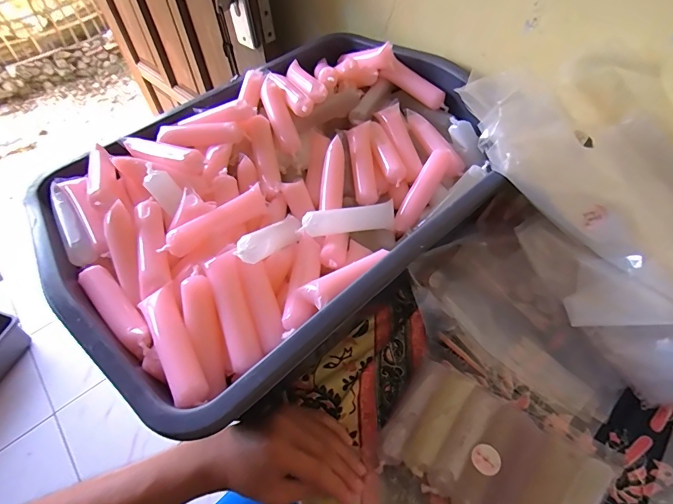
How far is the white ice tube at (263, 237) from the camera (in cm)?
38.4
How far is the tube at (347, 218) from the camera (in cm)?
43.0
